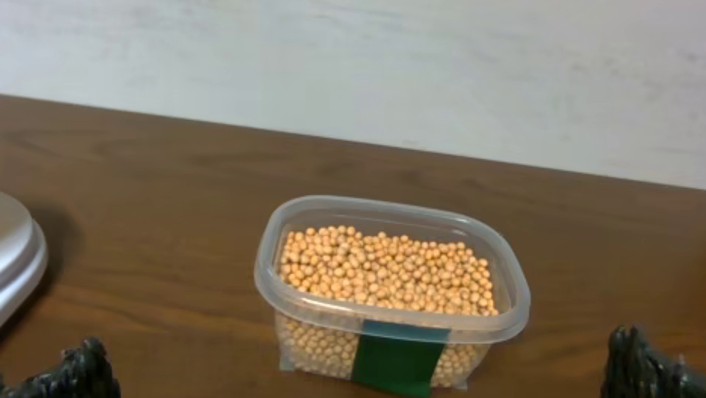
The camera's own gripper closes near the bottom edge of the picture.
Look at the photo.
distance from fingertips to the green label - 19.1 cm.
